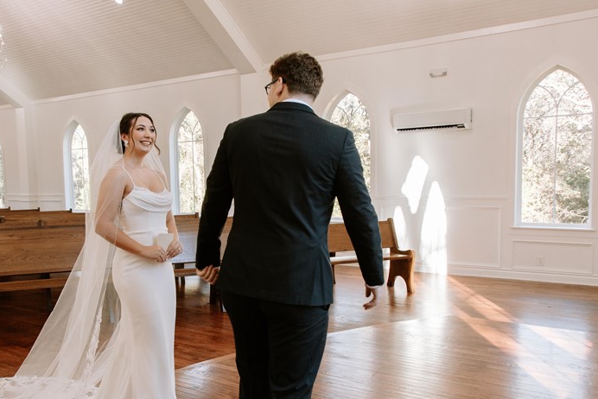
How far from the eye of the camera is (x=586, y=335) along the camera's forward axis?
446cm

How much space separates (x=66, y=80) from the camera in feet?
37.4

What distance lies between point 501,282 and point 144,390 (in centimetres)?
573

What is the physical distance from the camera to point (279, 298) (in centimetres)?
173

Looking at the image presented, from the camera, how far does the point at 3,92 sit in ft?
39.0

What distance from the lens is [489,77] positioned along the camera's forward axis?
24.6 feet

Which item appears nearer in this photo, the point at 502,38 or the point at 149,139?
the point at 149,139

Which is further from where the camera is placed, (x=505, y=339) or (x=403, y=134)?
(x=403, y=134)

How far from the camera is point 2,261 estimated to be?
4.74 metres

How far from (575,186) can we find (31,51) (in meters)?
10.2

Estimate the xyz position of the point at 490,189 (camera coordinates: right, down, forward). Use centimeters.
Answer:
(261, -13, 755)

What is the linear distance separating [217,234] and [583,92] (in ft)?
21.5

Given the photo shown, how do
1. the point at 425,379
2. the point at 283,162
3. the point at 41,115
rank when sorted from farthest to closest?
1. the point at 41,115
2. the point at 425,379
3. the point at 283,162

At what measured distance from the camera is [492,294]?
6237 mm

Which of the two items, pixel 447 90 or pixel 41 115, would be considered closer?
pixel 447 90

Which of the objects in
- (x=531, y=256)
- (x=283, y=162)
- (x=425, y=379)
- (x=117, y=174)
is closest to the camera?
(x=283, y=162)

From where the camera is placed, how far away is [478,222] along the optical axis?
25.0ft

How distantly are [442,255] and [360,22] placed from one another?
358 cm

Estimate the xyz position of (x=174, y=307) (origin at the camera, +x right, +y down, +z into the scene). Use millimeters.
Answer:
(-642, 556, 2631)

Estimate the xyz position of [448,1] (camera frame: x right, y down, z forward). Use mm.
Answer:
(1925, -2588, 7238)

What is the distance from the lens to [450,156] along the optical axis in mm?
7785

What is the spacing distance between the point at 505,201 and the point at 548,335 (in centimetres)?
330

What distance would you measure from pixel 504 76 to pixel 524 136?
84 cm
